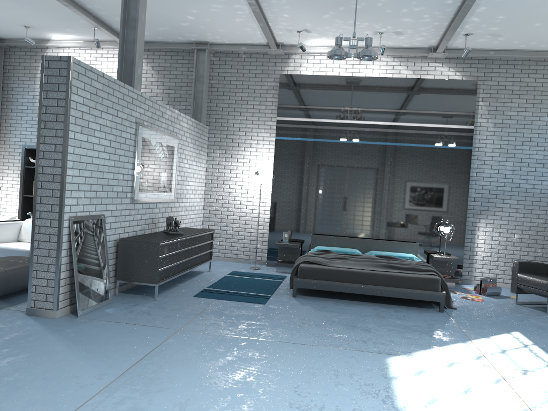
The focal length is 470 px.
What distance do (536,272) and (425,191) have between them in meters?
2.16

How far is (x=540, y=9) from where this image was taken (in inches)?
246

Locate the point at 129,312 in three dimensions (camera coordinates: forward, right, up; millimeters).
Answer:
(4925, -1497, -1113)

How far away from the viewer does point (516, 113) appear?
8.09m

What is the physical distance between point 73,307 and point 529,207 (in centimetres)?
724

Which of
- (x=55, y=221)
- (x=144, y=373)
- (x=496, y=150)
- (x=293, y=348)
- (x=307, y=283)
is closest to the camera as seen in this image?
(x=144, y=373)

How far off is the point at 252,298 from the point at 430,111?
4.64m

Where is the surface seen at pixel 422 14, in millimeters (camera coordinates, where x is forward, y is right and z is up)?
(6673, 2088, 2690)

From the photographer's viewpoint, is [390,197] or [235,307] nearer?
[235,307]

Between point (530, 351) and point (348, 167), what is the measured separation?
14.8 ft

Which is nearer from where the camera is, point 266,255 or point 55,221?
point 55,221

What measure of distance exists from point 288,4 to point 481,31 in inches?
117

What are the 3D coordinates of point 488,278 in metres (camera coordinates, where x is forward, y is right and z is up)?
(7.39, 3.34, -1.14)

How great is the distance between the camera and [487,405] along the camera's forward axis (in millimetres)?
3240

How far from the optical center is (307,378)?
350 centimetres

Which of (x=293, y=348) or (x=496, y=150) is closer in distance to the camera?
(x=293, y=348)

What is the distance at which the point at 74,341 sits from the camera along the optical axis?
394 centimetres

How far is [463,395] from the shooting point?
3375 millimetres

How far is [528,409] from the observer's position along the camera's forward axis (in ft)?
10.6

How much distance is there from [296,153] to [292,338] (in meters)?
4.64

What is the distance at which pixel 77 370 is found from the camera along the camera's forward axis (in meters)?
3.34

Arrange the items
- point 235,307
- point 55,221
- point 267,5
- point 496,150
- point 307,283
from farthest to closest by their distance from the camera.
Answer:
1. point 496,150
2. point 267,5
3. point 307,283
4. point 235,307
5. point 55,221

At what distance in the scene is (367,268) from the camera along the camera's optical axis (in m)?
6.31
